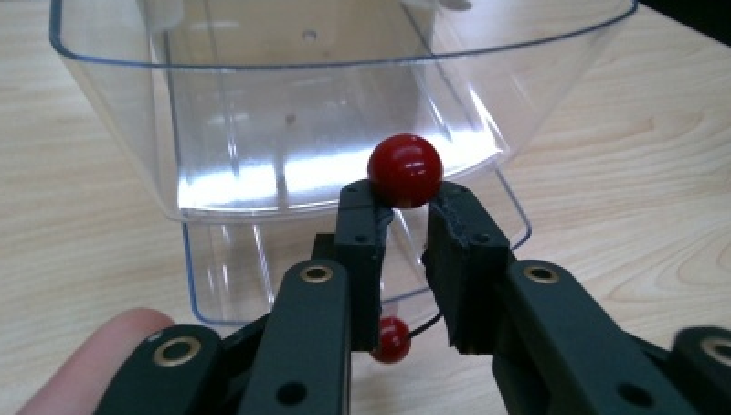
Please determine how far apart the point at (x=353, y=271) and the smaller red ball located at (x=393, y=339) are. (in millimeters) 59 millimeters
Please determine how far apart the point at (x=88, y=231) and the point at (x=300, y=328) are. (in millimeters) 204 millimeters
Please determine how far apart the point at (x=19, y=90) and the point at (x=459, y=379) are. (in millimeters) 366 millimeters
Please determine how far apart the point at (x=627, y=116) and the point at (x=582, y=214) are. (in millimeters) 139 millimeters
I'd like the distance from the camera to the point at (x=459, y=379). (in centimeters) 17.0 centimeters
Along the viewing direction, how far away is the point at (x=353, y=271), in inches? 3.1 inches
